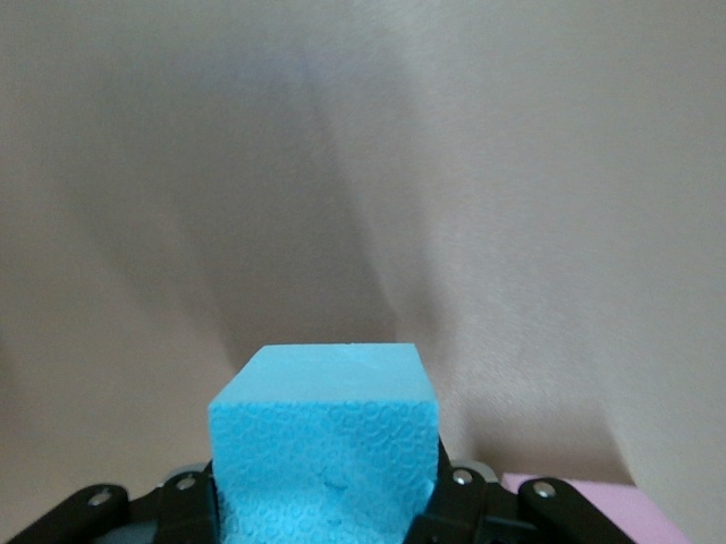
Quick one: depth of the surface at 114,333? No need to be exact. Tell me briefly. Roughly 8 inches.
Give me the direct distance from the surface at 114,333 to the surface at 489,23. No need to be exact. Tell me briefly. About 8 inches, straight-line.
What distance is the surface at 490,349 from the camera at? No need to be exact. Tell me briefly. Around 7 inches.
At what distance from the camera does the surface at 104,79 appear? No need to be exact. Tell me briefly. Roughly 7 inches from the viewpoint.
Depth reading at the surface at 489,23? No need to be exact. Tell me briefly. Approximately 7 inches.
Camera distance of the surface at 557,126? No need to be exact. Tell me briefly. 7 inches or so.
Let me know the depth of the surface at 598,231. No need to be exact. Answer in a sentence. It's 7 inches away.
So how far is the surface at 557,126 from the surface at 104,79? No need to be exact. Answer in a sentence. The distance is about 8 inches.
